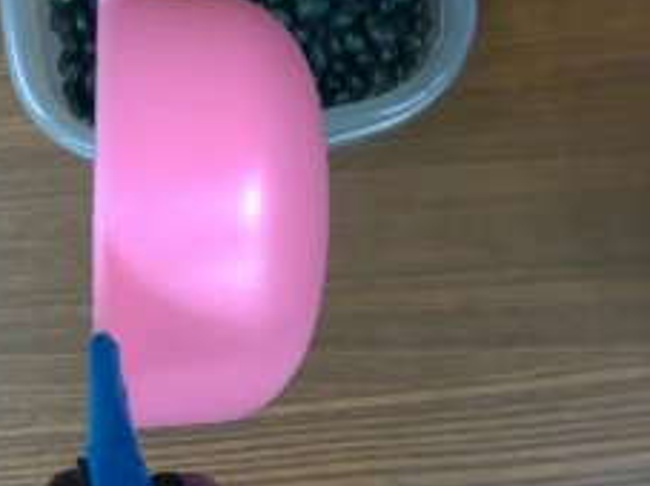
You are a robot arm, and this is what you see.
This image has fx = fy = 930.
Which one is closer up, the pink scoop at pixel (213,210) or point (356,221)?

The pink scoop at pixel (213,210).

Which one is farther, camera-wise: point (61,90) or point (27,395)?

Point (27,395).

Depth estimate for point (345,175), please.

About 392 millimeters.

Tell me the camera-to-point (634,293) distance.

About 404 millimeters.

